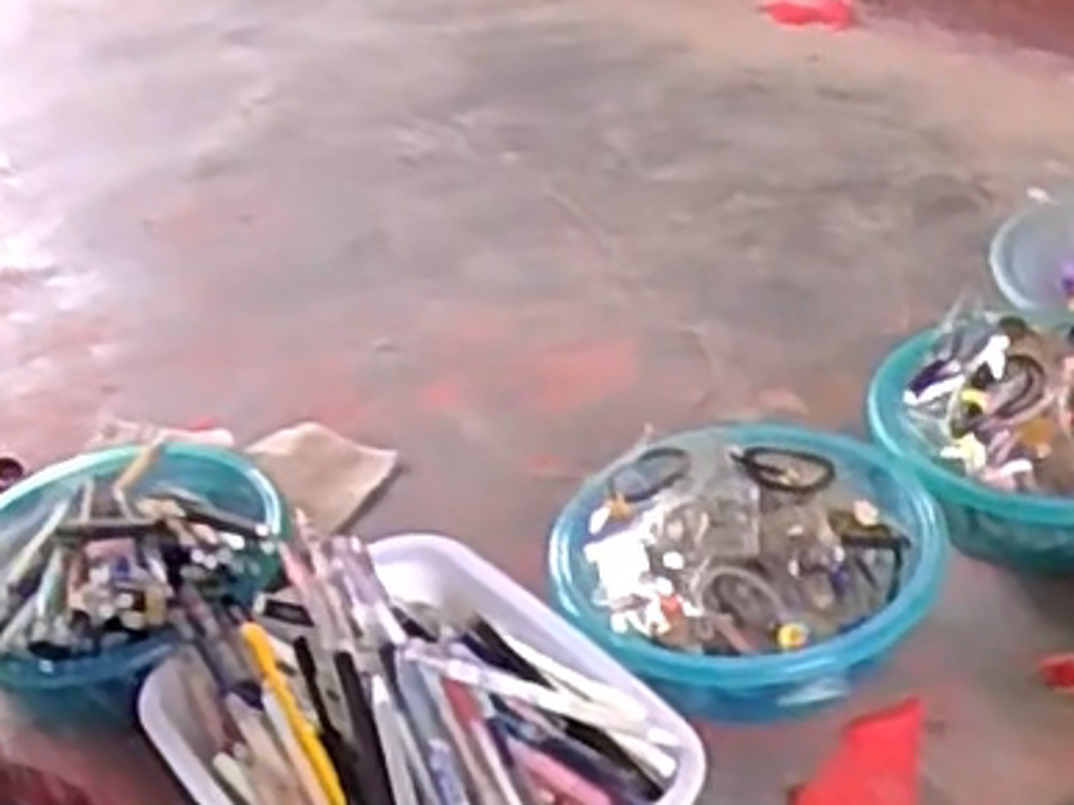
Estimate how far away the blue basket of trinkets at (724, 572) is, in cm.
97.9
